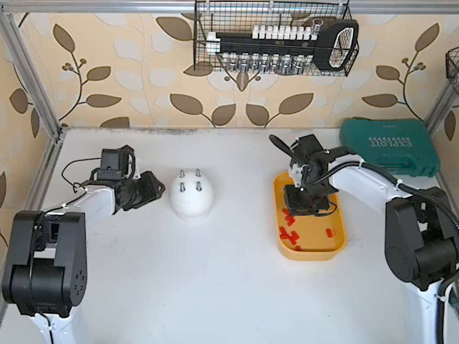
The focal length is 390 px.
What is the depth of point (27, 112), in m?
1.126
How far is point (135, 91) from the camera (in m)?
1.149
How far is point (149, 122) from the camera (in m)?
1.243
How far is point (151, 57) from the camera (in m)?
1.055
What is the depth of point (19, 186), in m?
1.002
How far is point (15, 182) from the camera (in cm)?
100.4
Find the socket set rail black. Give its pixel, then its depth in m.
(295, 48), 0.848 m
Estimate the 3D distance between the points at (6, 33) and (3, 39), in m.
0.019
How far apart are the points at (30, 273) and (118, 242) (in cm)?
51.3
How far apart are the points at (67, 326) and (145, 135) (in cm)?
75.3
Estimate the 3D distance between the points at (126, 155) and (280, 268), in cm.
46.1
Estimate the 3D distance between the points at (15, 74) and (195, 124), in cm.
53.1
